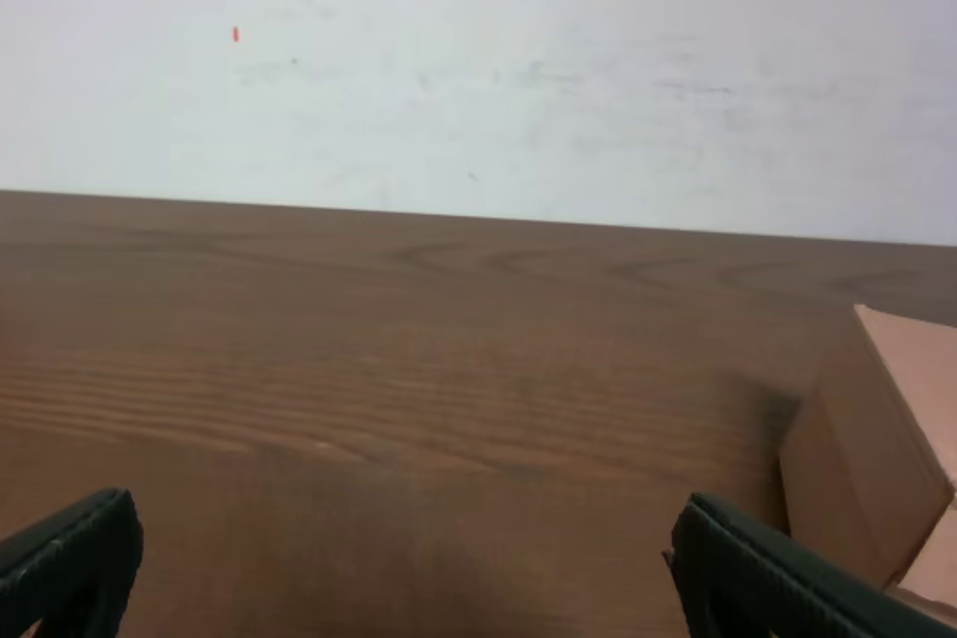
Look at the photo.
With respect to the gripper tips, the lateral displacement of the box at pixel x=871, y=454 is 0.185 meters right.
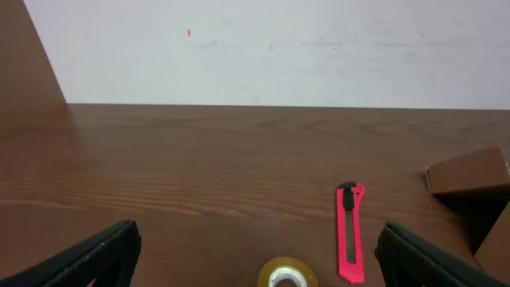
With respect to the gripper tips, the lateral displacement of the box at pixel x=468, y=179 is 0.232 meters right.
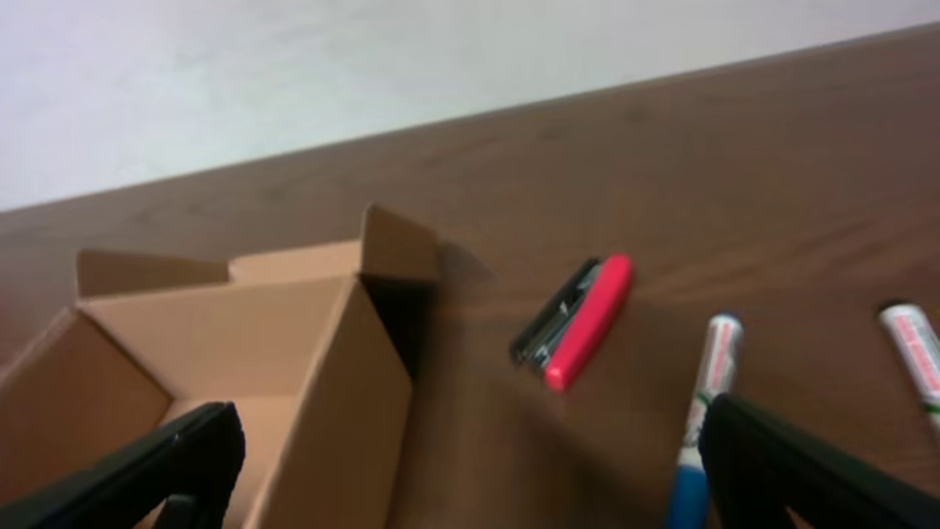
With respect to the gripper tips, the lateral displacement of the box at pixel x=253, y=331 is 0.127 meters left.
